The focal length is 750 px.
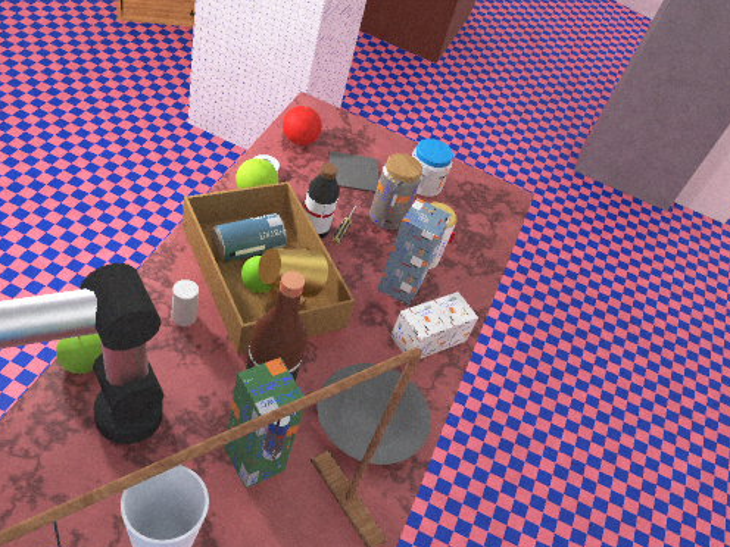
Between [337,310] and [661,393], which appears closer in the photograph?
[337,310]

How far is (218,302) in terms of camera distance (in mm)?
1264

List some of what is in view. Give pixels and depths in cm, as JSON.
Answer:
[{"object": "tile", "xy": [355, 171], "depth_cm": 159.5}, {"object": "box", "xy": [414, 250], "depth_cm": 129.1}, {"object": "cup", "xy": [295, 262], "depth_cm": 121.0}, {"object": "jar", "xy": [433, 165], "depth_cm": 153.5}]

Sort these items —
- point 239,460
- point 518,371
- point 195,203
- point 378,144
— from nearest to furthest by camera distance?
point 239,460
point 195,203
point 378,144
point 518,371

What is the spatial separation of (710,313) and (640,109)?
2.535 ft

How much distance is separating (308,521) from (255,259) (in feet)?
1.432

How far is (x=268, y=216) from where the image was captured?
1.349m

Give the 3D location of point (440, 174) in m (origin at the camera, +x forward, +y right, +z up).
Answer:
(1.552, 0.155, 0.204)

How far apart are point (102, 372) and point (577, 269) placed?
194.8 centimetres

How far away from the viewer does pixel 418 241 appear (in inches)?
50.16

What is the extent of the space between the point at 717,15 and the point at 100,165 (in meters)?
2.047

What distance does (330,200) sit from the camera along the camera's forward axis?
1.373m

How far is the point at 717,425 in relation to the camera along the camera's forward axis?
229.1 cm

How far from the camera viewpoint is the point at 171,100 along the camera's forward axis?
2735mm

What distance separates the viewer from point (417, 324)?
1.262m

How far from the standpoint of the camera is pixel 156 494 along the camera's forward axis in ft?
2.322

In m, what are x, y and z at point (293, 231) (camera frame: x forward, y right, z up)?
(1.432, -0.135, 0.079)

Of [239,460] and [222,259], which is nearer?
[239,460]
